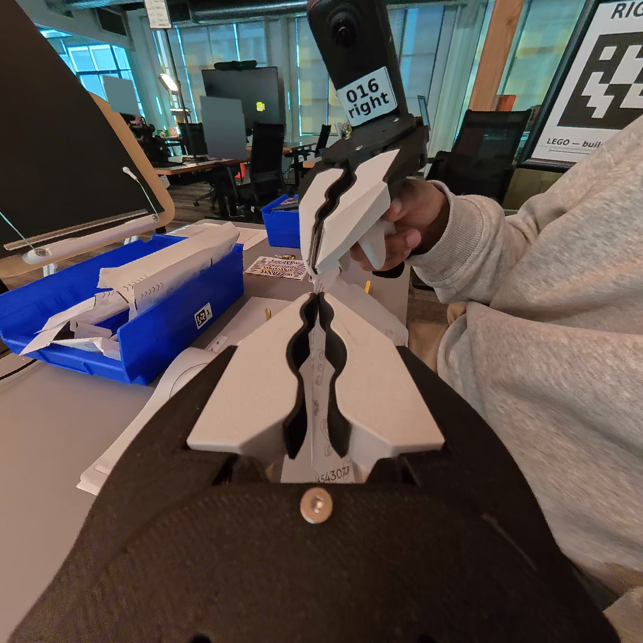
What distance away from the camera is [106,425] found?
1.036 feet

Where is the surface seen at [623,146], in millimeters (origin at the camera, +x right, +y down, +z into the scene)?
(281, -163, 251)

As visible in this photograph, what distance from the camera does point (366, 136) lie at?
20.2 centimetres

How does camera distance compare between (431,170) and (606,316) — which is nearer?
(606,316)

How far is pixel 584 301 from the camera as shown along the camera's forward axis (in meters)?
0.229

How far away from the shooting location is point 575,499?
0.207 metres

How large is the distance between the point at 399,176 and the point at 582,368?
17.7 centimetres

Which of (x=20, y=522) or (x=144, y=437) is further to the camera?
(x=20, y=522)

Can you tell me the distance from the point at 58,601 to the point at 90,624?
0.010 m

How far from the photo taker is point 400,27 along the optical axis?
195.11 inches

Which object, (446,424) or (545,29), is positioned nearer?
(446,424)

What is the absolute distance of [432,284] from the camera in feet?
1.093

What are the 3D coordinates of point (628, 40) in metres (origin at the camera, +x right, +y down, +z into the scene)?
(0.606, -0.554, 0.532)

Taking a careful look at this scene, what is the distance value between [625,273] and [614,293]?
16mm

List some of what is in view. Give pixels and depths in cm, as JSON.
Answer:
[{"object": "white paper parts bag", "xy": [318, 400], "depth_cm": 18.4}, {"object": "blue bin", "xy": [181, 313], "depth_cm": 38.9}, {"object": "sticker sheet", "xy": [276, 267], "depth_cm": 67.3}]

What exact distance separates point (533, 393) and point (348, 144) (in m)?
0.246

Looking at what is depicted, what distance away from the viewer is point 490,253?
29.1 cm

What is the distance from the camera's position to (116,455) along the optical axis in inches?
11.21
